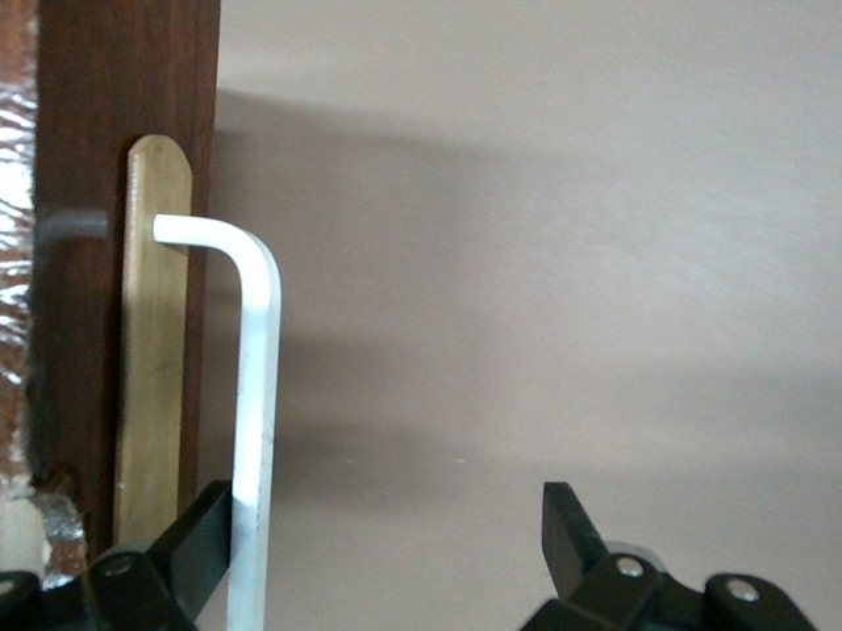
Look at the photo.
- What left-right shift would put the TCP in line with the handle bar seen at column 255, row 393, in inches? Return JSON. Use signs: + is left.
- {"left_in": 1.3}
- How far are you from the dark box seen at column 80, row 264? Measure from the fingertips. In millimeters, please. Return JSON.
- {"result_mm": 113}
